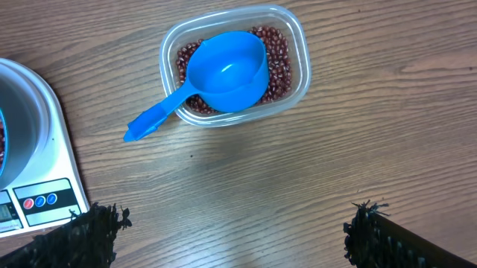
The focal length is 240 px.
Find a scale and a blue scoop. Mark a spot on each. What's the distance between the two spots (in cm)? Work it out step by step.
Scale: pixel (43, 196), depth ~ 30.4 cm
Blue scoop: pixel (227, 66), depth ~ 30.0 cm
Gap in the image plane ~ 28.5 cm
Depth gap = 30.4 - 30.0 = 0.4 cm
Distance = sqrt(gap in the image plane**2 + depth gap**2) = sqrt(28.5**2 + 0.4**2) = 28.5 cm
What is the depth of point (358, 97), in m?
0.350
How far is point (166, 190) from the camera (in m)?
0.337
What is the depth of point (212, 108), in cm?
27.8
